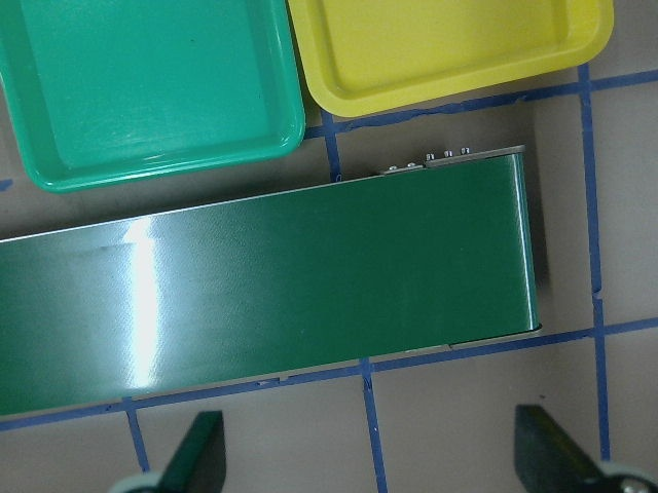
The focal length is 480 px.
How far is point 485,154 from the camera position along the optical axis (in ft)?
1.235

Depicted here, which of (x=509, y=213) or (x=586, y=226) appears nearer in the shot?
(x=509, y=213)

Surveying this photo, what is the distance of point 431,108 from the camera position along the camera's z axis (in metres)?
0.436

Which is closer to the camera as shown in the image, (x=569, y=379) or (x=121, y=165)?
(x=121, y=165)

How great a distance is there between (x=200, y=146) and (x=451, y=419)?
14.51 inches

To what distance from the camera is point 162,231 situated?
1.264 feet

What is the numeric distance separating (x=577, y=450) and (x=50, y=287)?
401mm

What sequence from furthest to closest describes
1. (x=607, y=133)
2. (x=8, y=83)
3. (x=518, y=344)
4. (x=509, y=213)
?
(x=518, y=344) > (x=607, y=133) > (x=8, y=83) > (x=509, y=213)

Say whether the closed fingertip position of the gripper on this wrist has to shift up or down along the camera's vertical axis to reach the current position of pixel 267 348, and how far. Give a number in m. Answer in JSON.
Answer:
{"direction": "down", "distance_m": 0.028}

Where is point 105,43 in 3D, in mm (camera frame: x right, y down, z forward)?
(-200, -180, 423)

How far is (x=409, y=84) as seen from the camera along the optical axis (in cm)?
41.1

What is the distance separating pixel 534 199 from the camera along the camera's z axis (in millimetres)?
453

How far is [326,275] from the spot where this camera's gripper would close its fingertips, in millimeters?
235

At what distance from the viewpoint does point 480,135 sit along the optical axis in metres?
0.442

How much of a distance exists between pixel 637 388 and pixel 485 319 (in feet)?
0.742

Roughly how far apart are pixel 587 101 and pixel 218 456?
44.5 cm

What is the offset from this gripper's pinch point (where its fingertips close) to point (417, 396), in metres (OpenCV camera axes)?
(0.077, 0.096, 0.328)

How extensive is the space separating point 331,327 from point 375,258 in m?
0.069

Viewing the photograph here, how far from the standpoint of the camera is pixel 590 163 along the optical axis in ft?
1.466

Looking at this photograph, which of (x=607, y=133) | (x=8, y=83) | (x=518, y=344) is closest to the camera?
(x=8, y=83)

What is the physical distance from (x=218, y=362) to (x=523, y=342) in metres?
0.298

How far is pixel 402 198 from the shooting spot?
38.1 cm

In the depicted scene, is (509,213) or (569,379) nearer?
(509,213)

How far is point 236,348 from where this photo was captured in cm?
40.2

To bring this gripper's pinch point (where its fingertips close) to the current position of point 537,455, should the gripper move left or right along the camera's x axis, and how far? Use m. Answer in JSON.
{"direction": "right", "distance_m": 0.044}

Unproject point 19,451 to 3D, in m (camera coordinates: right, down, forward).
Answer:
(-0.326, 0.214, 0.495)

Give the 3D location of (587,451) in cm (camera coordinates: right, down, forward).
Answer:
(27.1, 21.7, 50.3)
